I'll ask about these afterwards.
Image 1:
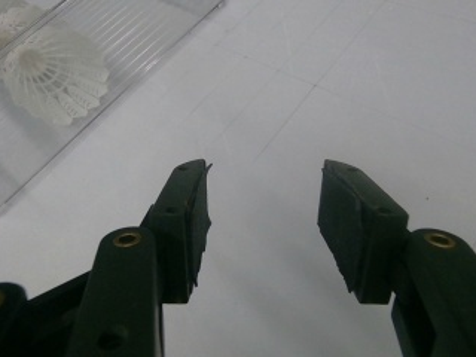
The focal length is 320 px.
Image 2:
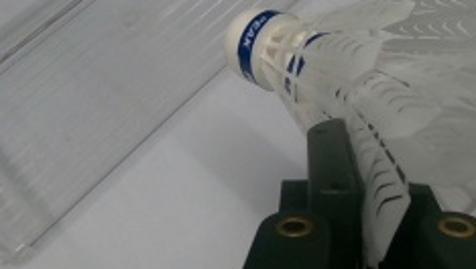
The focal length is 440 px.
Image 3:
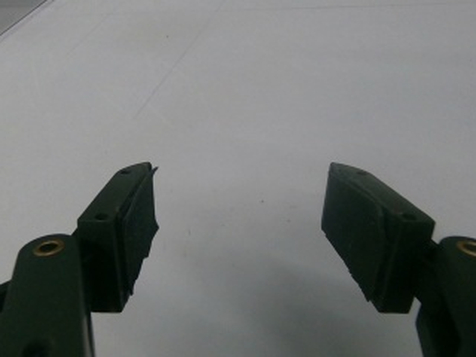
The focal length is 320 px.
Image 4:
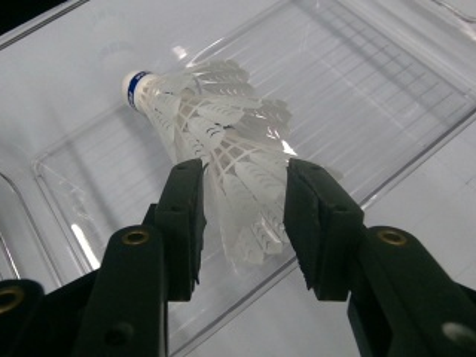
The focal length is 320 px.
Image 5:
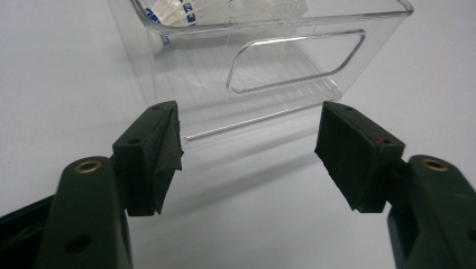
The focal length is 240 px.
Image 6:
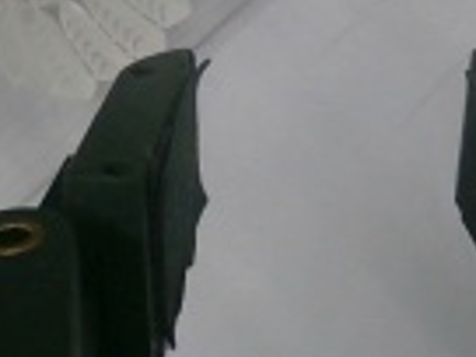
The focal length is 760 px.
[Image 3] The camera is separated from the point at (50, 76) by two hundred fifty-four millimetres.
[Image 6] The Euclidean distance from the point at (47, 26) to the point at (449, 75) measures one hundred seventeen millimetres.
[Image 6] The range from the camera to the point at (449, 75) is one hundred ninety-eight millimetres.
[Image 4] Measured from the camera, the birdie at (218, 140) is one hundred thirty-three millimetres away.
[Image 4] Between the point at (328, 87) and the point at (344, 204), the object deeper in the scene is the point at (328, 87).
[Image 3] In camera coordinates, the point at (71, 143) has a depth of one hundred ninety-five millimetres.
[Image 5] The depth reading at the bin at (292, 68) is two hundred nineteen millimetres.
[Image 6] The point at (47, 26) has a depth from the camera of two hundred twenty-four millimetres.
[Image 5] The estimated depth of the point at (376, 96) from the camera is two hundred twenty-three millimetres.
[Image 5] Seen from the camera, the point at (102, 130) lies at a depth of one hundred forty-six millimetres.
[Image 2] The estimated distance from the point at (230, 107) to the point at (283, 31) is seventy-eight millimetres.
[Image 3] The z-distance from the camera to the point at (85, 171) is one hundred seventy-eight millimetres.
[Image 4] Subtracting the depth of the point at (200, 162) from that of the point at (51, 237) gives eighty-two millimetres.
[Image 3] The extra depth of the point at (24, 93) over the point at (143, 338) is one hundred twenty-seven millimetres.
